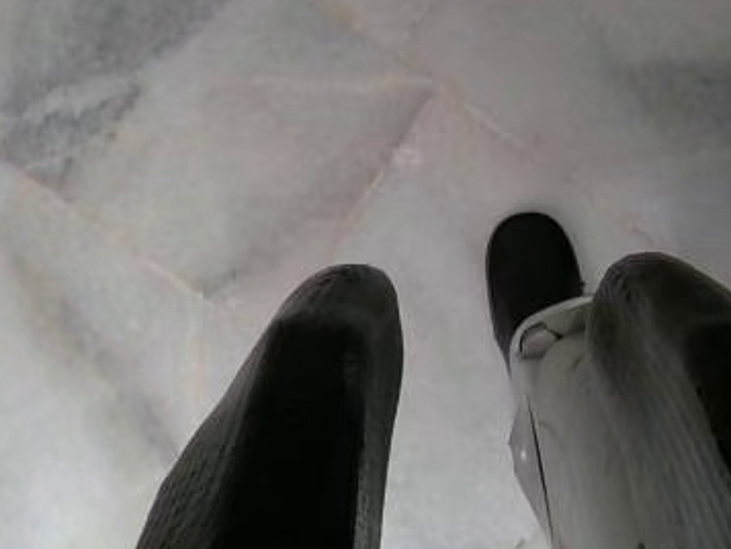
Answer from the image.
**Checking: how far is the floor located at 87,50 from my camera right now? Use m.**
0.695m

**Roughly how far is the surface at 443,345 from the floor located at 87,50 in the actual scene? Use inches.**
14.8in

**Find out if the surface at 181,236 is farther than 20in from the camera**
Yes

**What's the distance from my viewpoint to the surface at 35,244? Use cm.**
71.1cm

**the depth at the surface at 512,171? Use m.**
0.637m

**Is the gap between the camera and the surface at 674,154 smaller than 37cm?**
No

